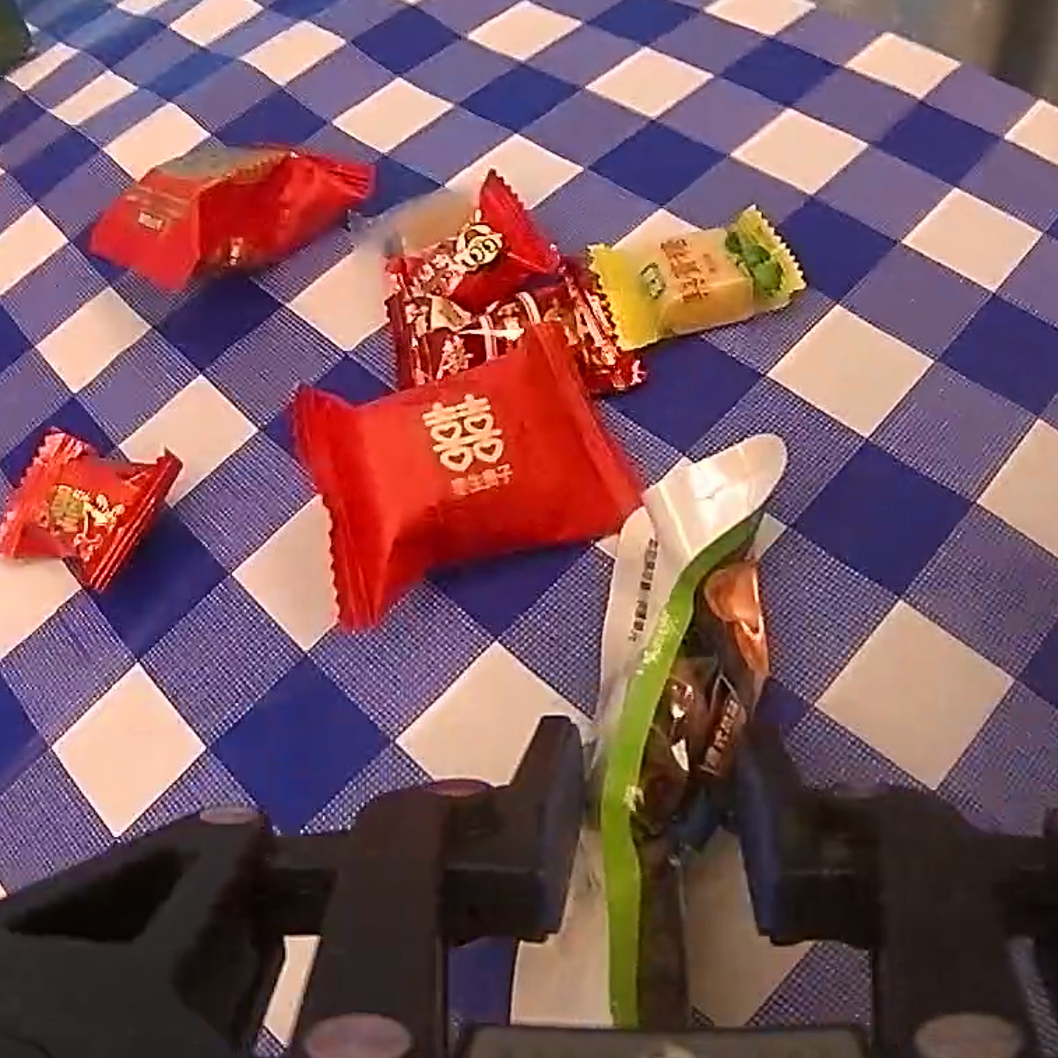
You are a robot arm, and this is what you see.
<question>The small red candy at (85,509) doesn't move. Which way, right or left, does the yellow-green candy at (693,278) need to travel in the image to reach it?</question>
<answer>left</answer>
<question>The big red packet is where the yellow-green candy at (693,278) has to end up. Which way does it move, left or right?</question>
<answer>left</answer>
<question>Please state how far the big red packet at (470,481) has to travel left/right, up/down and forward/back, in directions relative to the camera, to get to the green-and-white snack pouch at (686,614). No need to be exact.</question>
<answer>right 0.04 m; down 0.02 m; back 0.03 m</answer>
